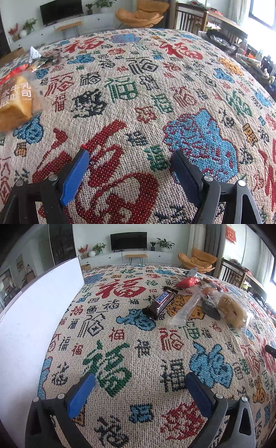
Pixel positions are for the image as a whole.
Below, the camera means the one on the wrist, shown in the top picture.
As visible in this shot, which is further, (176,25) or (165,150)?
(176,25)

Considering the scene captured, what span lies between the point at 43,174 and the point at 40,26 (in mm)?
2970

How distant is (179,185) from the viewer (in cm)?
9.7

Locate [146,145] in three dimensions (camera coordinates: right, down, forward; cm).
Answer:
(0.9, 3.3, 12.3)

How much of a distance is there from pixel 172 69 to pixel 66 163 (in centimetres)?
21.8

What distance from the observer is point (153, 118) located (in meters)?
0.14

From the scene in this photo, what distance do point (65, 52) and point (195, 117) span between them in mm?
329

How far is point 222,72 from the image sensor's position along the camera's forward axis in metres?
0.24

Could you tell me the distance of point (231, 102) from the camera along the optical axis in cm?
17.5

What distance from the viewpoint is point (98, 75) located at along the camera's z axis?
19.7cm

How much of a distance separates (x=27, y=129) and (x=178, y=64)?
0.915 feet

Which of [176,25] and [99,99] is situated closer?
[99,99]

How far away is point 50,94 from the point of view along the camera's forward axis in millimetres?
165

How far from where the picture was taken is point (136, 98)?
16.4cm

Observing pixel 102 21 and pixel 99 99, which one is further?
pixel 102 21

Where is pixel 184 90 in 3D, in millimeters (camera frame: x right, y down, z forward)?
(68, -32, 181)

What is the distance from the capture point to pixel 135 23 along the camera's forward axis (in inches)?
53.71
